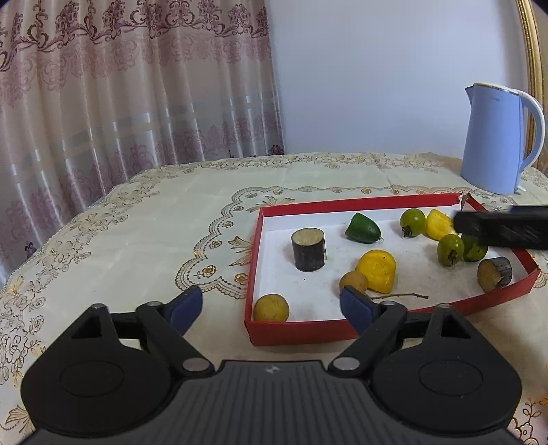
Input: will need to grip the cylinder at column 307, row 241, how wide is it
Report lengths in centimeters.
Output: 3.2 centimeters.
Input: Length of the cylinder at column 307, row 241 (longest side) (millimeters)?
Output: 45 millimeters.
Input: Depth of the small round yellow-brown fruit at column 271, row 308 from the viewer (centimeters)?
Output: 19.5 centimeters.
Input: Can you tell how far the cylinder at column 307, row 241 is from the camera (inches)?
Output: 9.9 inches.
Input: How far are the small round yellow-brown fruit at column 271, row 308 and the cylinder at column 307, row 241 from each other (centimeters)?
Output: 8.4 centimeters.
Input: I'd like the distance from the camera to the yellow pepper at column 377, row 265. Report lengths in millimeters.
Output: 226 millimeters.
